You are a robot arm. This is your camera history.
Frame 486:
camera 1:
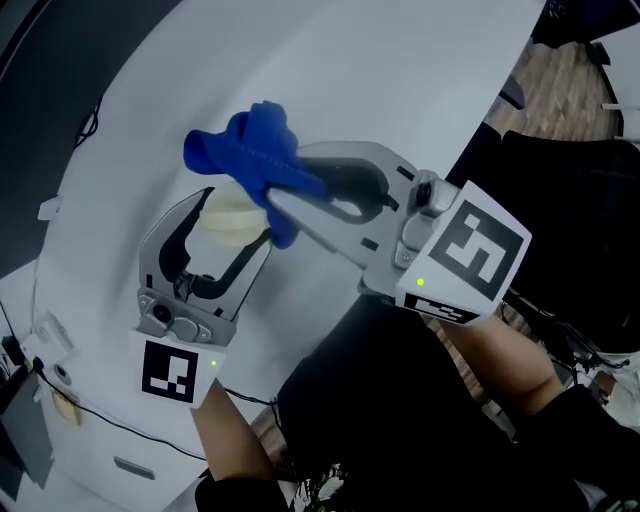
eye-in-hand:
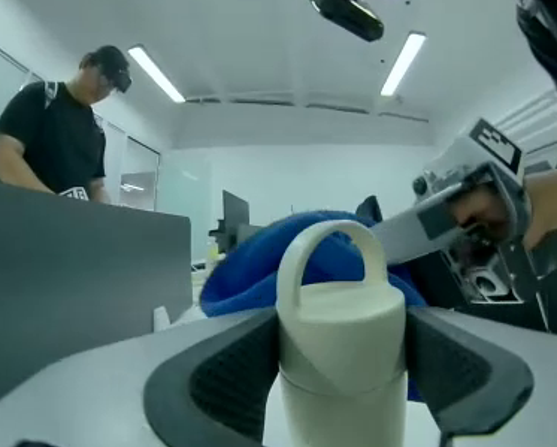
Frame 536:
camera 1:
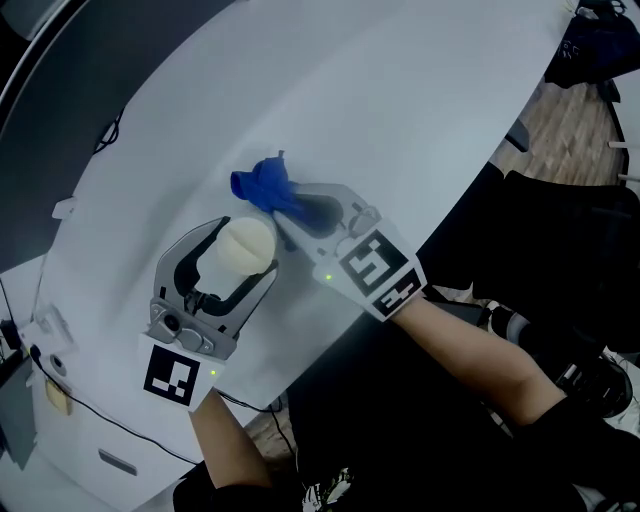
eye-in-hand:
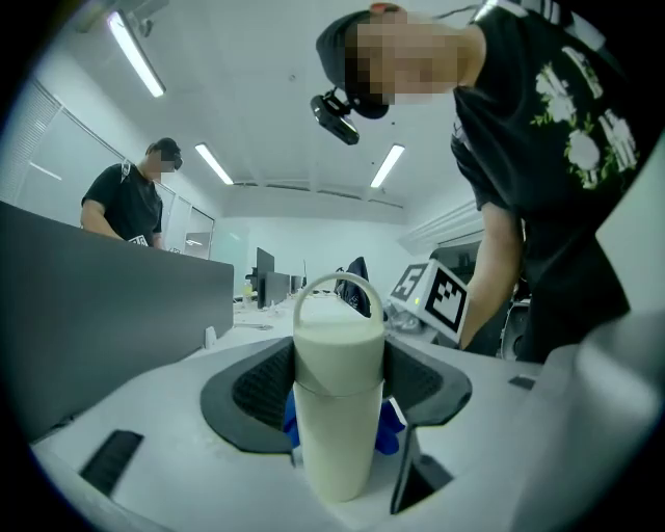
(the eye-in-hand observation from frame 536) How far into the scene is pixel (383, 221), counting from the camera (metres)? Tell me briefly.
Pixel (383, 221) is at a depth of 4.10 m.
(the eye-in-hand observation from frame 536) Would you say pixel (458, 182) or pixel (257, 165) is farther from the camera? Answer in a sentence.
Depth comparison of pixel (458, 182) and pixel (257, 165): the farther is pixel (257, 165).
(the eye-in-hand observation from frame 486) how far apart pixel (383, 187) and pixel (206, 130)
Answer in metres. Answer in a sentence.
Measured point to point, pixel (383, 187) and pixel (206, 130) are 3.32 m apart.
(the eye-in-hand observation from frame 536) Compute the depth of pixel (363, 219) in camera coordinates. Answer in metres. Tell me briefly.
The z-distance from the camera to pixel (363, 219) is 4.02 m.
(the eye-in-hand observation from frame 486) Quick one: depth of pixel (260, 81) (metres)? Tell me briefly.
Pixel (260, 81) is at a depth of 3.36 m.
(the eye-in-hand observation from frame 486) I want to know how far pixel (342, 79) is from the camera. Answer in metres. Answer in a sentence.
The distance between the camera and pixel (342, 79) comes out to 3.05 m.
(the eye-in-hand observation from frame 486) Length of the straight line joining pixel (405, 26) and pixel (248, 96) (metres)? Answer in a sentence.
The vector from pixel (405, 26) to pixel (248, 96) has a length of 2.84 m.
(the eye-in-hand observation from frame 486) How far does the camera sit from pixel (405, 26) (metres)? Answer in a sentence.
The distance between the camera and pixel (405, 26) comes out to 1.78 m.
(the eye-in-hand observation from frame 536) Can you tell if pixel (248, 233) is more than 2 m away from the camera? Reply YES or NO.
YES
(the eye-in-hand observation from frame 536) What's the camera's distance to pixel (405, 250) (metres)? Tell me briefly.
The camera sees pixel (405, 250) at a depth of 4.07 m.
